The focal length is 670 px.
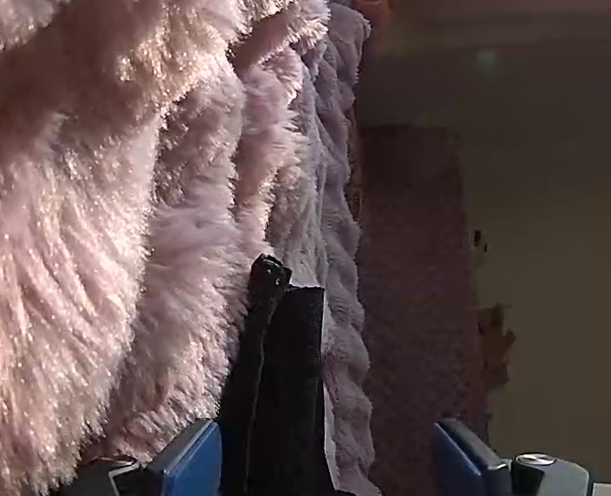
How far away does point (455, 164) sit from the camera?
238.1 centimetres

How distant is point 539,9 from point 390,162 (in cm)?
85.3

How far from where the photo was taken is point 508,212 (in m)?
2.551

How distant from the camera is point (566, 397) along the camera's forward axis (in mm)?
2396

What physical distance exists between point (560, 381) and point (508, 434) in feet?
0.949

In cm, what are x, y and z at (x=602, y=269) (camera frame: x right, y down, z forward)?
(118.0, 8.0, 247.6)

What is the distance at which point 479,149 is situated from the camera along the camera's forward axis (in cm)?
260.6

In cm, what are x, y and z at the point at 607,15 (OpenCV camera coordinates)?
(80.8, -63.4, 159.2)

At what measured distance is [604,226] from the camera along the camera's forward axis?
8.226 ft

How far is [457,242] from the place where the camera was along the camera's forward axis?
7.556ft

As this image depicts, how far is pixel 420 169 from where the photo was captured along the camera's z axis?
233.5cm

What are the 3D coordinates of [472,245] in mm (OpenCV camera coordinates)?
(643, -11, 2526)

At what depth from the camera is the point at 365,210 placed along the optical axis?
2236mm

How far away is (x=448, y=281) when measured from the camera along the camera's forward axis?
7.407 ft

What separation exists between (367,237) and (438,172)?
1.249ft
